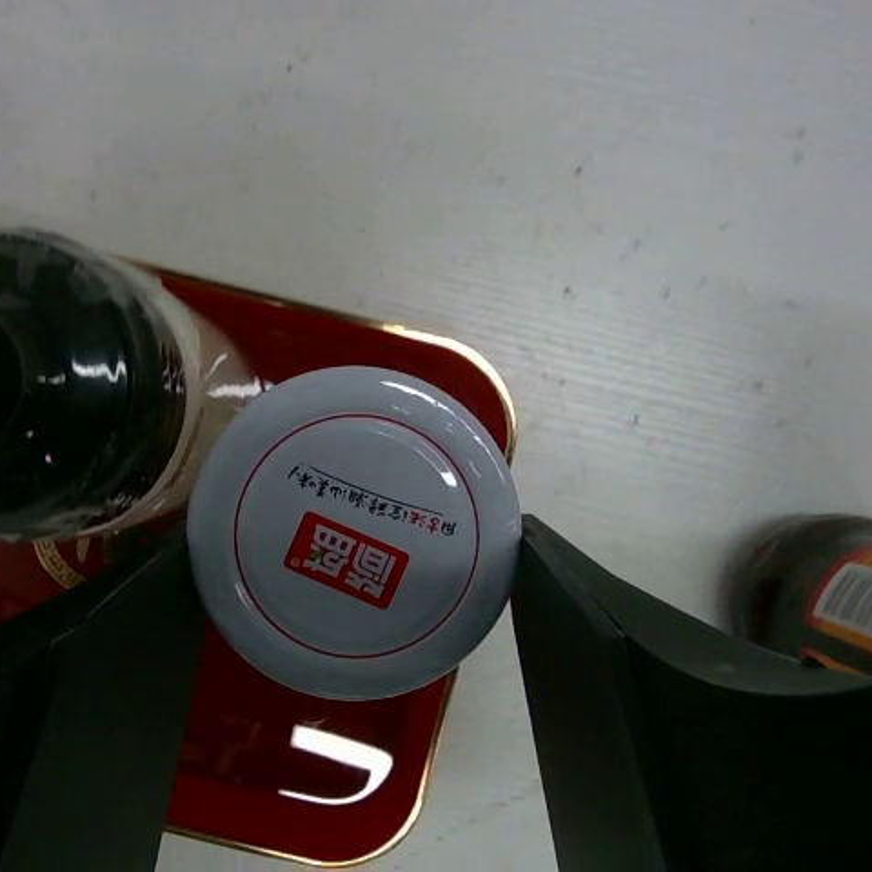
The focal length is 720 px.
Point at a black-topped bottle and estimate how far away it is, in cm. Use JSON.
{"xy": [22, 386], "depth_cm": 11.5}
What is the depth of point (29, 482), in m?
0.121
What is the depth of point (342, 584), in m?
0.129
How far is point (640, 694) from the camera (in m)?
0.073
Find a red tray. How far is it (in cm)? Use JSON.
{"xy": [273, 782], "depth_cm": 23.6}
